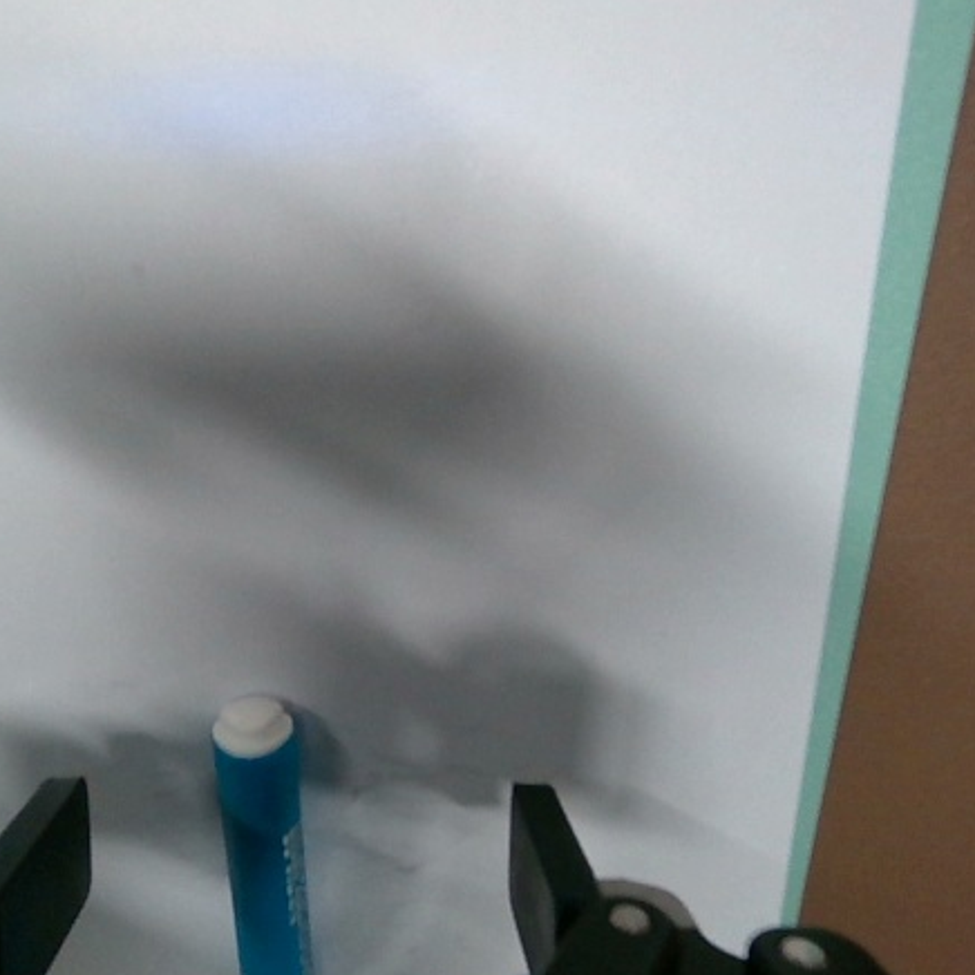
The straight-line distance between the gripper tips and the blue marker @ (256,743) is 17 mm.
